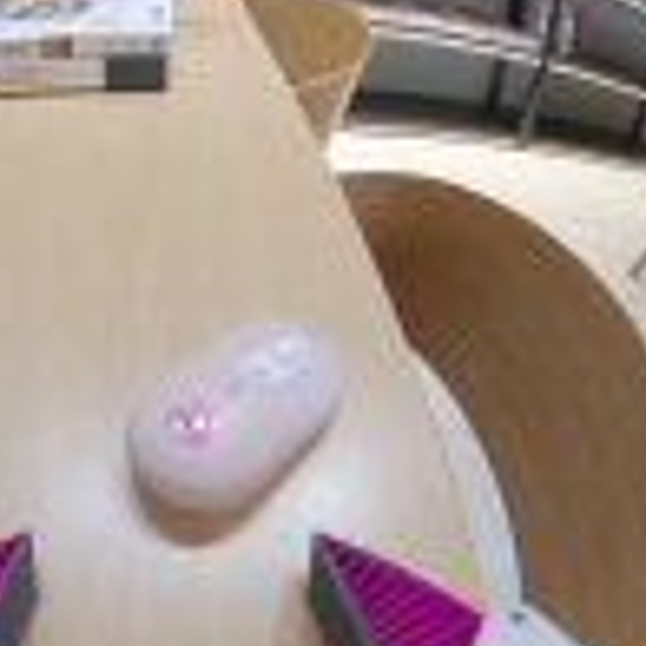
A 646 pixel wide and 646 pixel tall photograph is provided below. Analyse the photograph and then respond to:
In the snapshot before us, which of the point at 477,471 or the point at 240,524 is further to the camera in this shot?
the point at 477,471

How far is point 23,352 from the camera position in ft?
0.800

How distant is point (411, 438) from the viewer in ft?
0.850

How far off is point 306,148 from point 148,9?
22.6 centimetres

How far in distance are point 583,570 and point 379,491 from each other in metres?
0.214

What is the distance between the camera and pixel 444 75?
2.341 m

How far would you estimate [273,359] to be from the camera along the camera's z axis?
0.769 ft

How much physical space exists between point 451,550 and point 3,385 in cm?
20.9

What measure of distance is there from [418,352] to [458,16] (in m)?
1.989

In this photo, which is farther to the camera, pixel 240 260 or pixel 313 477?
pixel 240 260

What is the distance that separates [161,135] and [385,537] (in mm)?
323

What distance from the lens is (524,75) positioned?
2.383 metres

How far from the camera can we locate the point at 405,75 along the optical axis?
2.303 meters

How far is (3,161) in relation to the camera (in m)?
0.349

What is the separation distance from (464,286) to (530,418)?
122mm

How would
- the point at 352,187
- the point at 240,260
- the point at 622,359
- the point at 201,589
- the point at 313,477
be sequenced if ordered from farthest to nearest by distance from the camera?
the point at 352,187
the point at 622,359
the point at 240,260
the point at 313,477
the point at 201,589

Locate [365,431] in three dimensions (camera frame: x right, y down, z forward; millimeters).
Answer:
(21, 48, 257)

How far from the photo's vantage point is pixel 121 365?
25.1cm

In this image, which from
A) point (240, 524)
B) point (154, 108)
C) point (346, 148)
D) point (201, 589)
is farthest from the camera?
point (346, 148)

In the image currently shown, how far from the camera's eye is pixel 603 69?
2298 millimetres

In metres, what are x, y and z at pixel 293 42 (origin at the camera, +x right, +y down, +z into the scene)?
(-0.026, -0.467, 0.892)

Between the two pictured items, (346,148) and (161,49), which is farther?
(346,148)

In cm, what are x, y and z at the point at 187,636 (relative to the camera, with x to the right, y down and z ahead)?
(-4.1, 11.0, 17.7)
